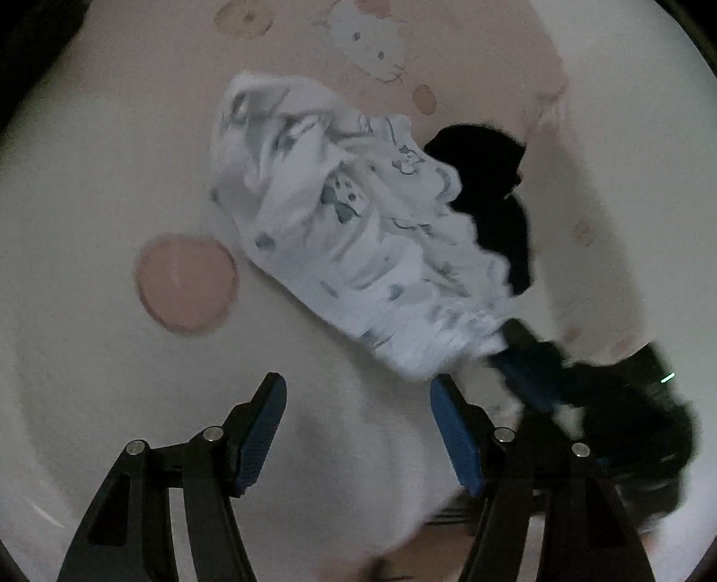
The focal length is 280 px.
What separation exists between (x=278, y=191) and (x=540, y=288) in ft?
1.817

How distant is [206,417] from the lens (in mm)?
110

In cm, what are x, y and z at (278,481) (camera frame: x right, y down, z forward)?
(-4.1, 9.7, 11.7)

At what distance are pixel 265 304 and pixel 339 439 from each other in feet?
0.282

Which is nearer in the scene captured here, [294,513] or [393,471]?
[294,513]

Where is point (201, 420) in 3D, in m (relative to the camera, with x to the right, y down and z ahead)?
(-0.073, 0.060, 0.107)

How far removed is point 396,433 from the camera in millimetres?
169

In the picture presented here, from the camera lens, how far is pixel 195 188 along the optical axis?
0.471ft

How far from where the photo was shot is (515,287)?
1.015ft

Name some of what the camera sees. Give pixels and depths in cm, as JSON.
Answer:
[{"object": "black garment", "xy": [494, 196], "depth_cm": 31.8}, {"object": "white garment", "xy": [351, 219], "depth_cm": 16.0}]

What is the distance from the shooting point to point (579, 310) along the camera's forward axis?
1.534 feet

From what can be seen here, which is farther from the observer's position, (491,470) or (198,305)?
(198,305)

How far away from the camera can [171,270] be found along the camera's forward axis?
122 mm

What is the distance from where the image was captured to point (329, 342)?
166 mm

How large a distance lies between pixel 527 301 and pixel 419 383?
322 millimetres

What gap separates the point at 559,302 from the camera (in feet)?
1.664

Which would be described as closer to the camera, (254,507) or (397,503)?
(254,507)

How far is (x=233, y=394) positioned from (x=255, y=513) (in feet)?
0.210
